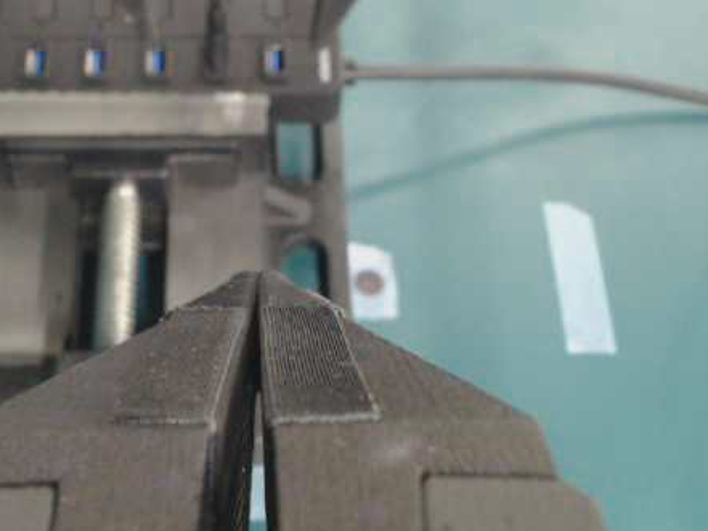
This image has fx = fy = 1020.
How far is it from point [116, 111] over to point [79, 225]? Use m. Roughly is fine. 0.04 m
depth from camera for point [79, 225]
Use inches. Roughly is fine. 14 in
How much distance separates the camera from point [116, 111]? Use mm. 334 mm
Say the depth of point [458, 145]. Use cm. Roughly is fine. 41 cm
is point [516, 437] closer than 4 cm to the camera no
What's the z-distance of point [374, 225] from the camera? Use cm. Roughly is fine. 39 cm
